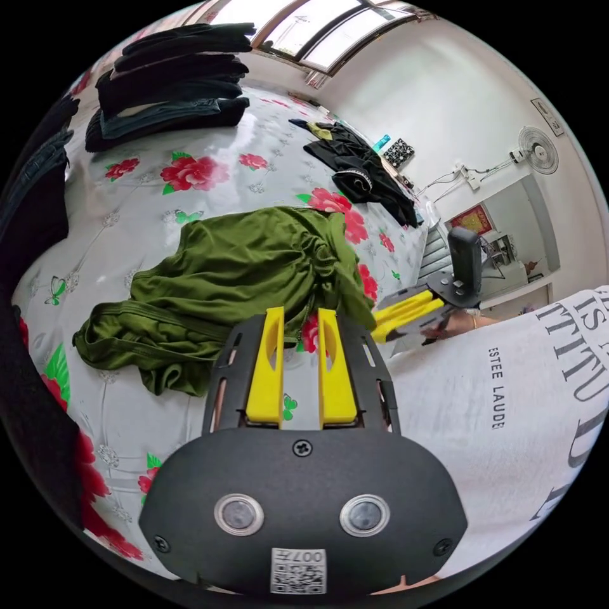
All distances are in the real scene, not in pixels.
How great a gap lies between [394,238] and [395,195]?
0.964 feet

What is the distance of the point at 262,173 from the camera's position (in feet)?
1.127

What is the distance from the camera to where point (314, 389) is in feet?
0.824

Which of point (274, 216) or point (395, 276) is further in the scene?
point (395, 276)

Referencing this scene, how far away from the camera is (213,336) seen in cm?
18.3

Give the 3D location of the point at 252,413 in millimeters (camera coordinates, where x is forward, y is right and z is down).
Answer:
(60, -21, 40)

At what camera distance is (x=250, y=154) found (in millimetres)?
349

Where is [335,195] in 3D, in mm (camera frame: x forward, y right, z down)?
(463, 85, -336)

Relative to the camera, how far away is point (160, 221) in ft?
0.655

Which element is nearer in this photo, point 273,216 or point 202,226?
point 202,226

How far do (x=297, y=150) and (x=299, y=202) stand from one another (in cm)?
31.8

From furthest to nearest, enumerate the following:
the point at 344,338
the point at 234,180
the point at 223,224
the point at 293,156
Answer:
the point at 293,156, the point at 234,180, the point at 223,224, the point at 344,338

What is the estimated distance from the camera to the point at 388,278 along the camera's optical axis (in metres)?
0.453

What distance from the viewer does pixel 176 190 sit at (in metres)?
0.224

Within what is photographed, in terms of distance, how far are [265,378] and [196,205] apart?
1.024ft

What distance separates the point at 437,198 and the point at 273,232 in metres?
2.045

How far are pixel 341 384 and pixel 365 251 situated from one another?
1.406ft

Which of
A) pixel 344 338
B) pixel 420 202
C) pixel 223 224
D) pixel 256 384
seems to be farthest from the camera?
pixel 420 202

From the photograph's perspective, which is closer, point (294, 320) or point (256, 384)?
point (256, 384)

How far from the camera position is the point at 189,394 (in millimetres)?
161

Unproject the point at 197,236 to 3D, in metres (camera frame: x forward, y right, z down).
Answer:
(0.207, -0.149, -0.100)

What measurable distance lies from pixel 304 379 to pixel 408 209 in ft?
2.998

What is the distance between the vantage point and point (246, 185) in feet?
1.008
